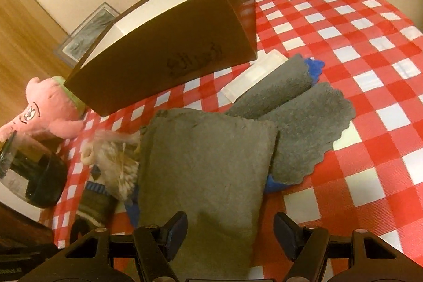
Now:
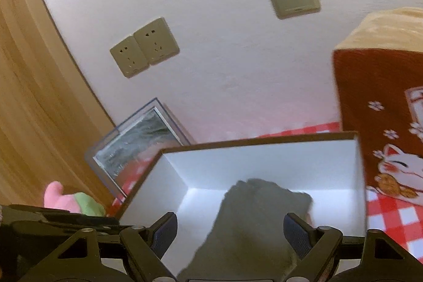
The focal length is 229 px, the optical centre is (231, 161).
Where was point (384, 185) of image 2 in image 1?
out of view
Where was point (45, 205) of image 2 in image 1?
[27, 95]
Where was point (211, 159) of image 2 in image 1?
[147, 9]
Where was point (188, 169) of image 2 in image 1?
[133, 27]
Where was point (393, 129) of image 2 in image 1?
out of view
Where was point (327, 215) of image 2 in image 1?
hidden
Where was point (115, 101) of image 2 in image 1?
[73, 20]
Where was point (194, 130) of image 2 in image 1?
hidden
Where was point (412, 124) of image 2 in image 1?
out of view
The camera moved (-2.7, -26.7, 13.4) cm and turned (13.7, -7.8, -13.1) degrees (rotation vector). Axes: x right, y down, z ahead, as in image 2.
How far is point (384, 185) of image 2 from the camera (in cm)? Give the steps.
Match in image 1: out of view, so can't triangulate
Depth by eye ≈ 27.5 cm
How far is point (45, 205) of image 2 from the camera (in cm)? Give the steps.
Match in image 1: (27, 95)
Lens distortion: too large to triangulate
Depth by eye ≈ 36.2 cm
